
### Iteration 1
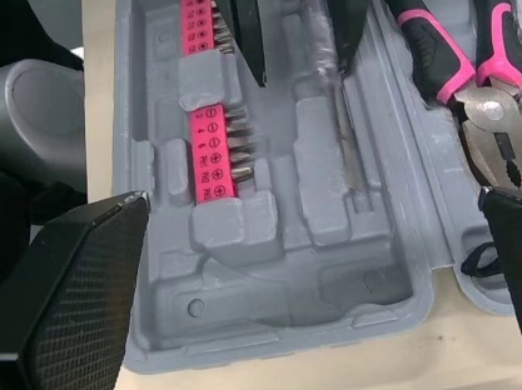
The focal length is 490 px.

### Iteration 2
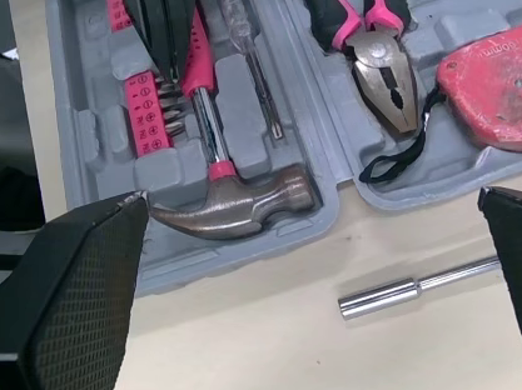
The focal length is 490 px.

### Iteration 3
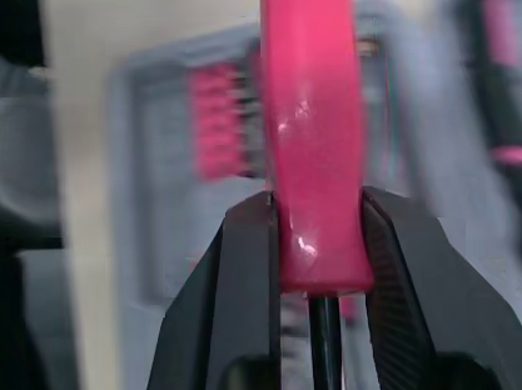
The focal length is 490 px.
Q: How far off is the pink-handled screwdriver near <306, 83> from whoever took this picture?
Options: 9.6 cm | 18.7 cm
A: 9.6 cm
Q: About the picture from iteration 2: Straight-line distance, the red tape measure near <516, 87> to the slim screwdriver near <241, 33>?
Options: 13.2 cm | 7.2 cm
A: 13.2 cm
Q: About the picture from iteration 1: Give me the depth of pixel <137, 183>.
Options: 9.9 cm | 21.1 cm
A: 21.1 cm
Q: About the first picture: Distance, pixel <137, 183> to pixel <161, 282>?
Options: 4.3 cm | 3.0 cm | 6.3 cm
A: 4.3 cm
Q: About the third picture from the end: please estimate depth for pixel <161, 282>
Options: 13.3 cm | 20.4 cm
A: 20.4 cm
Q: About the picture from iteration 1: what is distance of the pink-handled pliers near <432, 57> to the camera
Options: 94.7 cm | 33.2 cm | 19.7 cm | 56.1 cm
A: 19.7 cm
